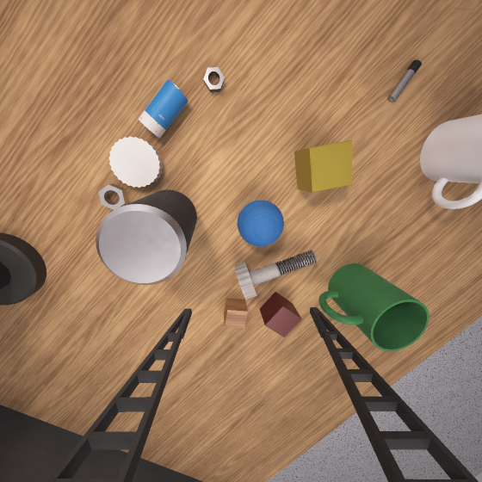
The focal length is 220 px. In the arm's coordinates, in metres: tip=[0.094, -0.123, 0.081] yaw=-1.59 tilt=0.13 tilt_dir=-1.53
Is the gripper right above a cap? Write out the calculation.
Cap: at (135, 162)
Spot straight below the gripper: (233, 244)
Offset right in the image ≈ -0.105 m
Offset up in the image ≈ 0.108 m
Image right, in the arm's axes = (cos(yaw), sin(yaw)) = (cos(-1.59), sin(-1.59)) = (-0.019, -1.000)
Image up, in the arm's axes = (-sin(yaw), cos(yaw)) = (1.000, -0.019)
Move = offset right × image right + offset up × image up = -0.105 × (-0.019, -1.000) + 0.108 × (1.000, -0.019) = (0.110, 0.103) m
Target = tip + move = (0.094, -0.123) + (0.110, 0.103) = (0.204, -0.020) m
Length of the move = √(0.110² + 0.103²) = 0.151 m
Lined up (within 0.02 m)? 0.151 ≥ 0.02, so no
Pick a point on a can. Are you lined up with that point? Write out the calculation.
Can: at (147, 237)
Spot straight below the gripper: (233, 244)
Offset right in the image ≈ -0.072 m
Offset up in the image ≈ 0.052 m
Image right, in the arm's axes = (cos(yaw), sin(yaw)) = (cos(-1.59), sin(-1.59)) = (-0.019, -1.000)
Image up, in the arm's axes = (-sin(yaw), cos(yaw)) = (1.000, -0.019)
Move = offset right × image right + offset up × image up = -0.072 × (-0.019, -1.000) + 0.052 × (1.000, -0.019) = (0.053, 0.071) m
Target = tip + move = (0.094, -0.123) + (0.053, 0.071) = (0.147, -0.052) m
Length of the move = √(0.053² + 0.071²) = 0.089 m
Lined up (within 0.02 m)? 0.089 ≥ 0.02, so no
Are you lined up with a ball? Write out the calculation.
Ball: at (260, 223)
Spot straight below the gripper: (233, 244)
Offset right in the image ≈ 0.027 m
Offset up in the image ≈ 0.042 m
Image right, in the arm's axes = (cos(yaw), sin(yaw)) = (cos(-1.59), sin(-1.59)) = (-0.019, -1.000)
Image up, in the arm's axes = (-sin(yaw), cos(yaw)) = (1.000, -0.019)
Move = offset right × image right + offset up × image up = 0.027 × (-0.019, -1.000) + 0.042 × (1.000, -0.019) = (0.041, -0.028) m
Target = tip + move = (0.094, -0.123) + (0.041, -0.028) = (0.135, -0.151) m
Length of the move = √(0.041² + (-0.028)²) = 0.050 m
Lined up (within 0.02 m)? 0.050 ≥ 0.02, so no
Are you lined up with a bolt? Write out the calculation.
Bolt: at (271, 271)
Spot straight below the gripper: (233, 244)
Offset right in the image ≈ 0.048 m
Offset up in the image ≈ -0.030 m
Image right, in the arm's axes = (cos(yaw), sin(yaw)) = (cos(-1.59), sin(-1.59)) = (-0.019, -1.000)
Image up, in the arm's axes = (-sin(yaw), cos(yaw)) = (1.000, -0.019)
Move = offset right × image right + offset up × image up = 0.048 × (-0.019, -1.000) + (-0.030) × (1.000, -0.019) = (-0.031, -0.047) m
Target = tip + move = (0.094, -0.123) + (-0.031, -0.047) = (0.063, -0.170) m
Length of the move = √((-0.031)² + (-0.047)²) = 0.056 m
Lined up (within 0.02 m)? 0.056 ≥ 0.02, so no
